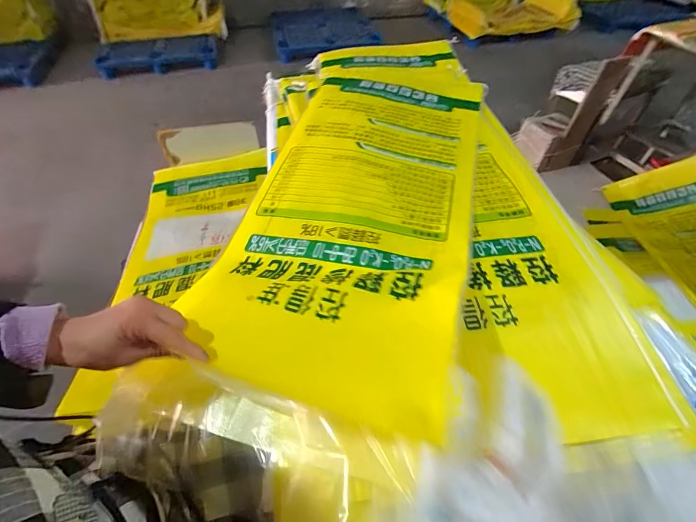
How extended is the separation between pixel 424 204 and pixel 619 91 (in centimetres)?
151.6

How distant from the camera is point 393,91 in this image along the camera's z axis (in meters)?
0.818

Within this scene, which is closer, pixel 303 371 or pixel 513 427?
pixel 513 427

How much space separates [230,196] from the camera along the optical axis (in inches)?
41.87

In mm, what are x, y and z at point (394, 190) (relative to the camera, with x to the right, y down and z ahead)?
(81, -123, 599)

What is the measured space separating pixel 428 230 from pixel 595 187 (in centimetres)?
141.2

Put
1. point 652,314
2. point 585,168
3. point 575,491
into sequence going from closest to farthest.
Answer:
point 575,491 → point 652,314 → point 585,168

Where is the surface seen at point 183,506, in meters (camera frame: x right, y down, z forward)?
(-0.187, 0.279, 0.389)

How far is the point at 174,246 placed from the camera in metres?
0.994

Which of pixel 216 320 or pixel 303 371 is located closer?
pixel 303 371

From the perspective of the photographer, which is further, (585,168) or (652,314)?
(585,168)

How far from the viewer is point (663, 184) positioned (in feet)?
4.501

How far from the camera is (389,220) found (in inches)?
21.53

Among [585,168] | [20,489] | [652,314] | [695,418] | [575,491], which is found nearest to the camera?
[20,489]

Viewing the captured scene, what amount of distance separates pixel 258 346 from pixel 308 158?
1.305ft

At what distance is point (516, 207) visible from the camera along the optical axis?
57.7cm

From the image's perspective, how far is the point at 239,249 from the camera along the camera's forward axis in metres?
0.557

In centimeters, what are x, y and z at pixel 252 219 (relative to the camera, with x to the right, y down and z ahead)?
(-16.8, -7.3, 60.0)

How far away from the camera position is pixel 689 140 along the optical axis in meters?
1.813

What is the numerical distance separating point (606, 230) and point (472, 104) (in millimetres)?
984

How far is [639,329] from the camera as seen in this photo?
45.6 centimetres

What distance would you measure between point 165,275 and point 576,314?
806 mm

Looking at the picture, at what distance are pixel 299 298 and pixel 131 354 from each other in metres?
0.188
